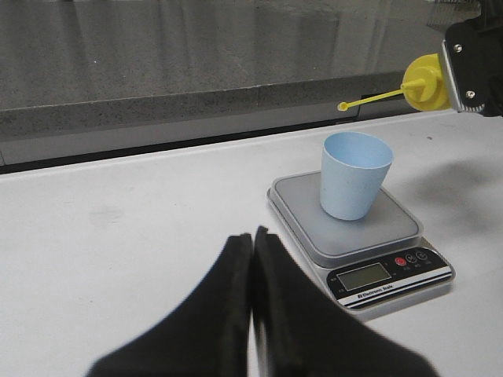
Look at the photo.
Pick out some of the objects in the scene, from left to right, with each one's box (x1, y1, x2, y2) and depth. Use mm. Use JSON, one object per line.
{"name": "gray electronic scale", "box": [268, 172, 455, 320], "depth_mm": 416}
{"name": "light blue cup", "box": [320, 132, 393, 221], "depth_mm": 460}

